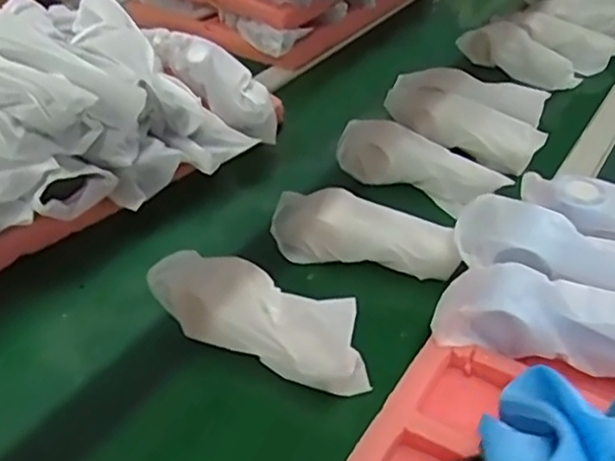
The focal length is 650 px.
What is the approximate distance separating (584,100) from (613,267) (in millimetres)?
542

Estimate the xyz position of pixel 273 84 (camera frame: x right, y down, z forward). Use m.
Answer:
(-0.050, -0.221, 0.995)

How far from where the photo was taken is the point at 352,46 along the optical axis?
1.065 m

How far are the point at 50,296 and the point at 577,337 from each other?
1.623 feet

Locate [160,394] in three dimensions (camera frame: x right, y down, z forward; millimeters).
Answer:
(-120, 135, 549)

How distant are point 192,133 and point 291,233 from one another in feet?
0.570

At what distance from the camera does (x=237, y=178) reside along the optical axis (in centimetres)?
77.3

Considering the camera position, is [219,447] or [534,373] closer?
[534,373]

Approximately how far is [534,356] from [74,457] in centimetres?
36.8

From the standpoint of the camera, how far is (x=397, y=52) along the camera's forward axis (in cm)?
115.8

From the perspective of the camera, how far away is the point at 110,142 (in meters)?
0.681

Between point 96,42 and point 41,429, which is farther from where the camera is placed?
point 96,42

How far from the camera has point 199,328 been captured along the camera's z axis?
553 mm

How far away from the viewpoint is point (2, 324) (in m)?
0.650

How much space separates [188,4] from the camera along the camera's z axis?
1029 mm

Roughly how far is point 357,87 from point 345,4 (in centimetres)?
14.2

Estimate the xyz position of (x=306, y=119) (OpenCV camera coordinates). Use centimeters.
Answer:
(-0.1, -17.6, 103.9)

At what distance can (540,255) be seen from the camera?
531 millimetres

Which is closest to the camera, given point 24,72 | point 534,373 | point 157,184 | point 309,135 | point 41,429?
point 534,373

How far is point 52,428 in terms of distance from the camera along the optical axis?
533mm

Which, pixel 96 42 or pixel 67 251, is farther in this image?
pixel 96 42

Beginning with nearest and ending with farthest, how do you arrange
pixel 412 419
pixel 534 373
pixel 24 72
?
pixel 534 373 < pixel 412 419 < pixel 24 72

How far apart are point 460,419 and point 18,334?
17.32 inches
